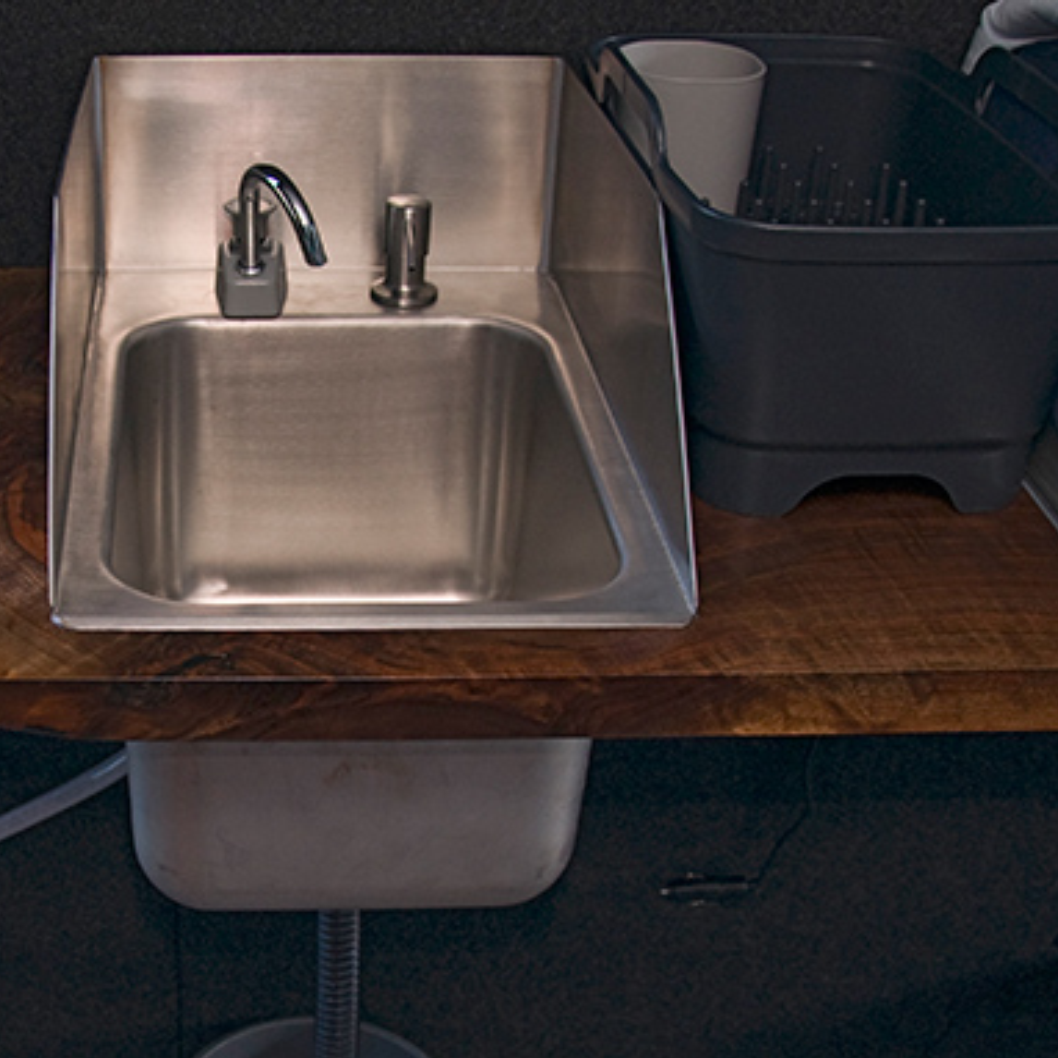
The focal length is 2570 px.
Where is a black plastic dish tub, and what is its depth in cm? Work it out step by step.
Location: (879, 292)
Edge pixels: (779, 513), (951, 70)
Size in the image = √((951 − 779)² + (513 − 70)²) = 475 px
Real size ≈ 26.3 cm
Depth = focal length × real size ÷ size in the image = 2570 × 26.3 ÷ 475 = 142.3 cm
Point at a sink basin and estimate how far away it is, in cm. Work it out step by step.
Location: (347, 383)
Edge pixels: (54, 294), (679, 427)
Size in the image = √((679 − 54)² + (427 − 294)²) = 639 px
Real size ≈ 40.7 cm
Depth = focal length × real size ÷ size in the image = 2570 × 40.7 ÷ 639 = 163.7 cm
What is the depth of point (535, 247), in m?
1.69
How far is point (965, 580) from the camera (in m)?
1.40
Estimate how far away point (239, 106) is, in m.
1.63
